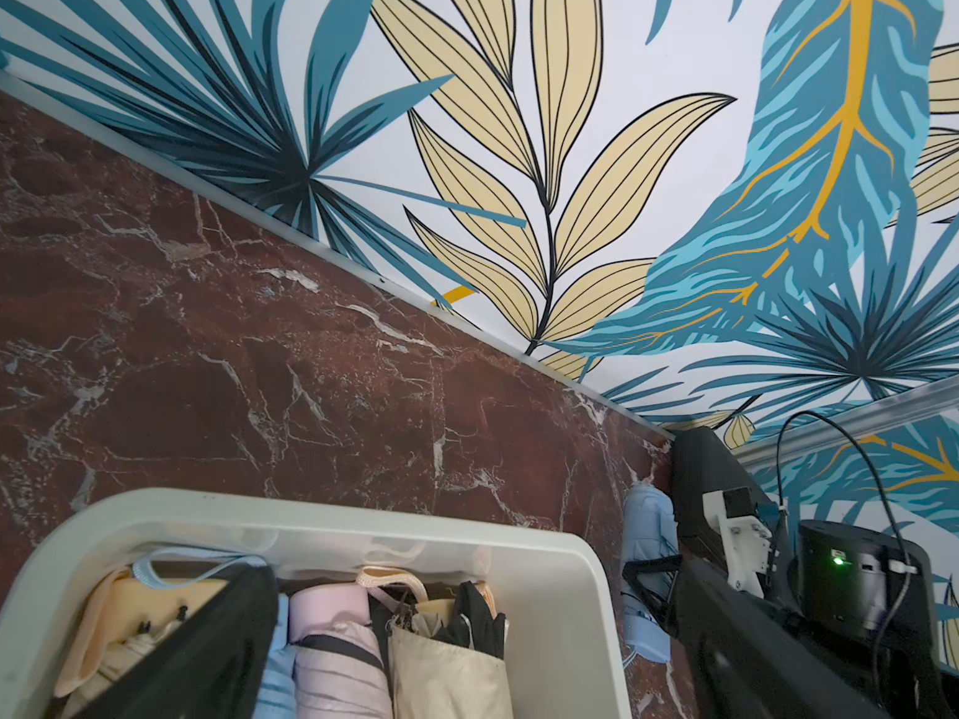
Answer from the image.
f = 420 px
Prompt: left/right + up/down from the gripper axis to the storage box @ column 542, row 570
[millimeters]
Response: 48 millimeters right, then 173 millimeters down

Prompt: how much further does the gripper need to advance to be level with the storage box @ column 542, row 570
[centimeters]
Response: 13.0 centimeters

